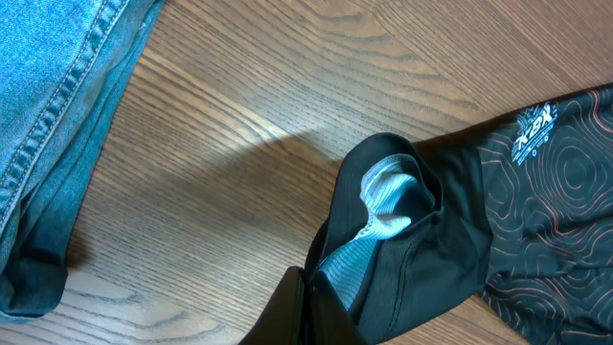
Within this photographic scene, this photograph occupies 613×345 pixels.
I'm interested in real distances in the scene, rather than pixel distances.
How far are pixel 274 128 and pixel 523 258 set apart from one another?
0.297 metres

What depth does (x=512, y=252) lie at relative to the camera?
1.065ft

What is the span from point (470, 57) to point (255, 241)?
0.870 feet

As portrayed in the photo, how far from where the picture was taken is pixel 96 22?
161mm

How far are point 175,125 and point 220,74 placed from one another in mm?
51

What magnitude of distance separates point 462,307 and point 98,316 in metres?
0.328

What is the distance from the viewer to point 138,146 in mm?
222

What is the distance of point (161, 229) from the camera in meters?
0.231

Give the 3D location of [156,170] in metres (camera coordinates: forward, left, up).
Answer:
(0.227, 0.111, 0.002)

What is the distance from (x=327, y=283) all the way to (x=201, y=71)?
0.660 feet

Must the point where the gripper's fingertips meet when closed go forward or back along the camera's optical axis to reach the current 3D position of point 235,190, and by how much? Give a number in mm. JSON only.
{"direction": "forward", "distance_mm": 149}

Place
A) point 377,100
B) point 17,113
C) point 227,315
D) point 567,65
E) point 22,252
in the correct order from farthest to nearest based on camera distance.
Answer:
point 567,65, point 377,100, point 227,315, point 22,252, point 17,113

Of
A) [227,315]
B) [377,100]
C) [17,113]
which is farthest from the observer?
[377,100]

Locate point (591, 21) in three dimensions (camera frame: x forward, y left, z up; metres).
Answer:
(0.341, -0.314, 0.168)

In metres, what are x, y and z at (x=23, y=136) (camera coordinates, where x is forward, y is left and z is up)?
(0.162, 0.149, 0.019)

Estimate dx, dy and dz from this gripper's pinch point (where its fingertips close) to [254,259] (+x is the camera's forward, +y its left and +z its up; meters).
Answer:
(0.158, 0.042, -0.036)

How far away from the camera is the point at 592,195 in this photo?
0.354m

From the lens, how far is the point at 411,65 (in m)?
0.281

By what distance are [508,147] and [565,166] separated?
0.290 ft

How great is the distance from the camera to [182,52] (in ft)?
0.742

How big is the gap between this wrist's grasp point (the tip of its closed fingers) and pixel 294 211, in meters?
0.165

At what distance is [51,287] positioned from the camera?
0.188 metres

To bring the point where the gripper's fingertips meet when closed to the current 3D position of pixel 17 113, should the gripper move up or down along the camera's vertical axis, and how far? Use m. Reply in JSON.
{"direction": "up", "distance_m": 0.064}

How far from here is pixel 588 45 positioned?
34.3 centimetres

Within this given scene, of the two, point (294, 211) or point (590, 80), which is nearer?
point (294, 211)

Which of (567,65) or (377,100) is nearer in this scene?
(377,100)

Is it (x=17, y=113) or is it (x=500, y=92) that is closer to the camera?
(x=17, y=113)
